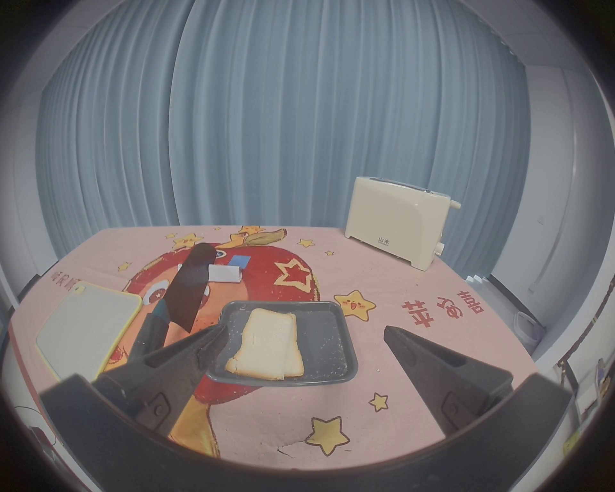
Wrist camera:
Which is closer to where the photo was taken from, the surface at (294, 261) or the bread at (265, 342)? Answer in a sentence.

Between the bread at (265, 342) and the surface at (294, 261), the nearer to the camera turns out to be the bread at (265, 342).

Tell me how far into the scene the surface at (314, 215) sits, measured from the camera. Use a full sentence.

The distance from the camera to the surface at (314, 215) comes out to 990 mm.

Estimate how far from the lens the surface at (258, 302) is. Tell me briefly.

The scene depth at the surface at (258, 302) is 215 mm.

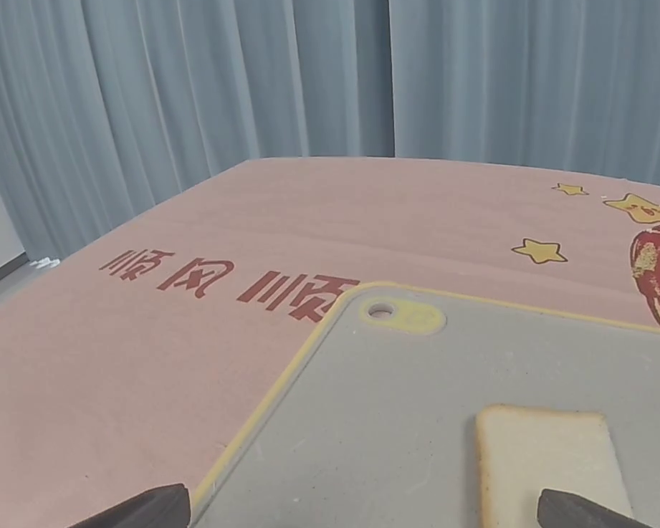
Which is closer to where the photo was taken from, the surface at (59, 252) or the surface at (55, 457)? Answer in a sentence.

Between the surface at (55, 457) and the surface at (59, 252), the nearer to the camera turns out to be the surface at (55, 457).

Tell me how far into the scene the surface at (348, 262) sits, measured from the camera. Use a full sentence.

The distance from the camera to the surface at (348, 262) comes out to 245 mm.

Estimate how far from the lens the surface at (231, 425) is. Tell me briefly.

The scene depth at the surface at (231, 425) is 142 mm.

